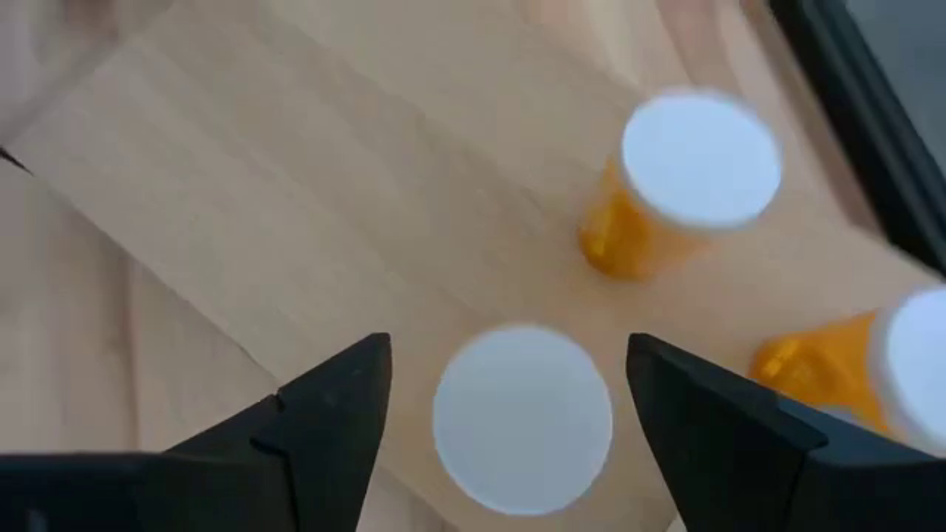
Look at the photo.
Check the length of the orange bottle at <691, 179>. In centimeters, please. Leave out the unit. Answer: 7.2
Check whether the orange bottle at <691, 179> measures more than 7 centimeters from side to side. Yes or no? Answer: no
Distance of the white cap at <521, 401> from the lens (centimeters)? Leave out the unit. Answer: 11.9
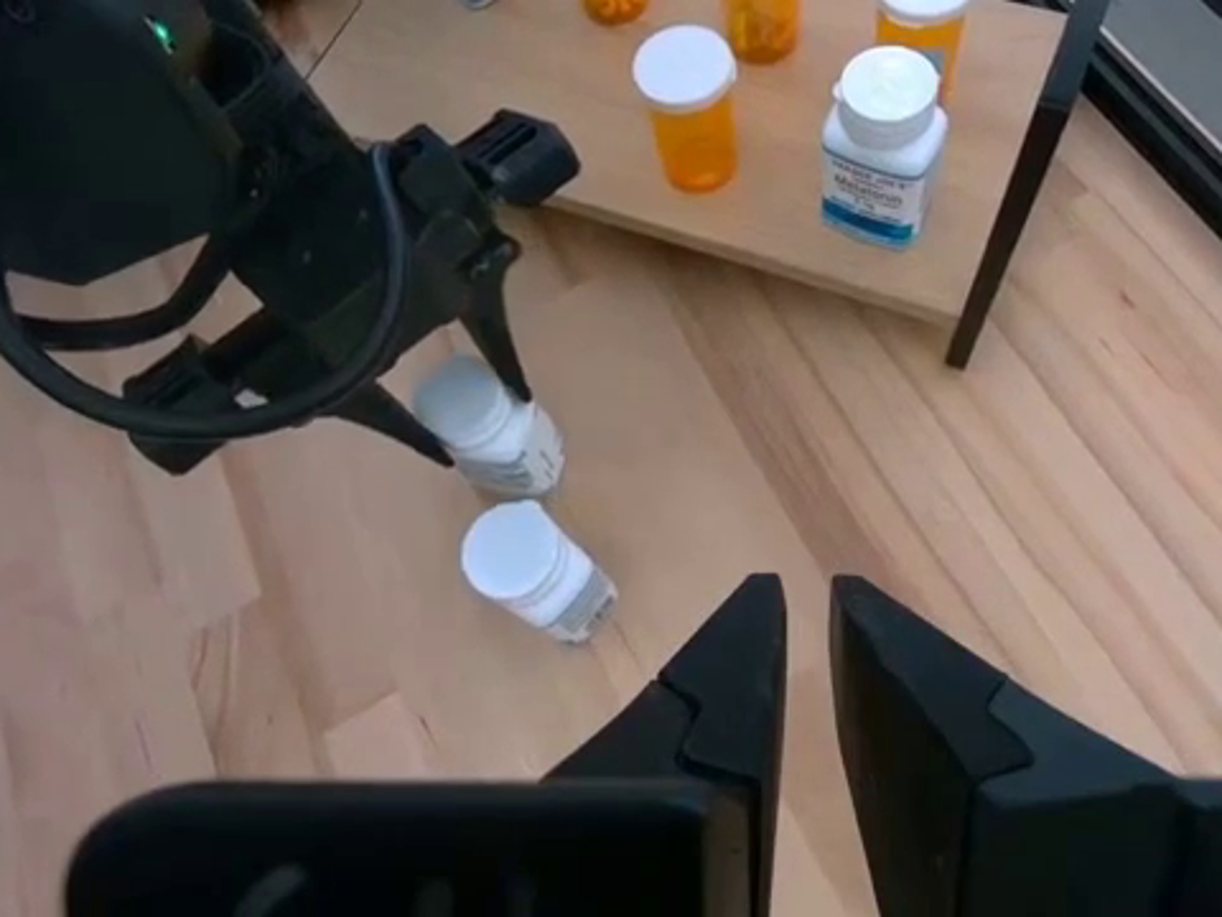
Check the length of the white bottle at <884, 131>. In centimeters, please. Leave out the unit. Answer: 8.8
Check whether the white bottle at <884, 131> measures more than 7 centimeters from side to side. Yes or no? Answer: no
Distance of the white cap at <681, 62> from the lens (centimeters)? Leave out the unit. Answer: 36.7
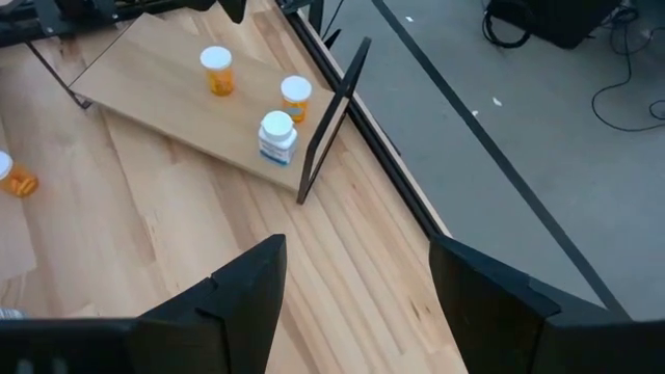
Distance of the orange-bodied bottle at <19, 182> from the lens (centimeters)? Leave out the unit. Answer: 47.4
